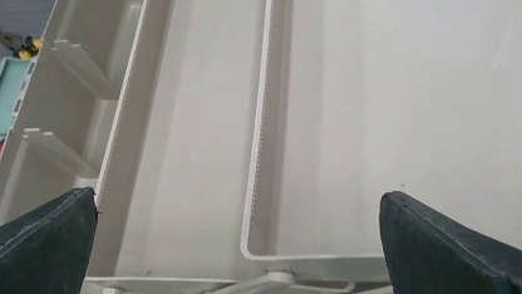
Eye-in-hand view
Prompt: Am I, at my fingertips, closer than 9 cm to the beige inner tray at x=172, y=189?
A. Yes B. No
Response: B

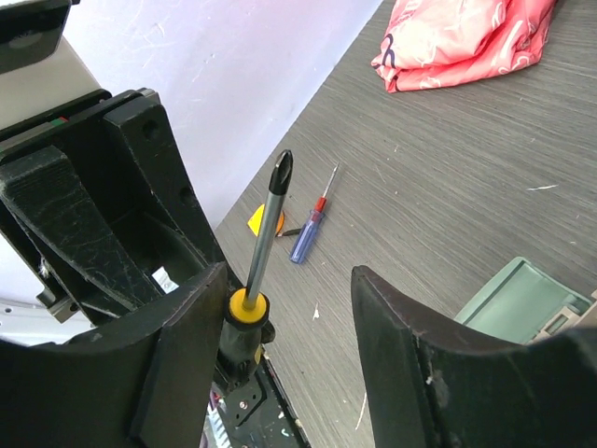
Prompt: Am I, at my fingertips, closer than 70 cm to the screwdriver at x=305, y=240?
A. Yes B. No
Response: A

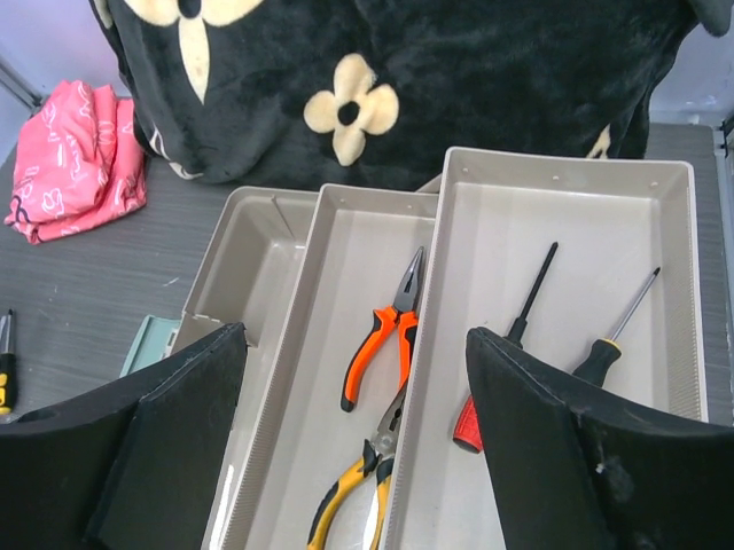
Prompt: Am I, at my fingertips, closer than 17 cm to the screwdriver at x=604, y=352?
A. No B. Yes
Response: A

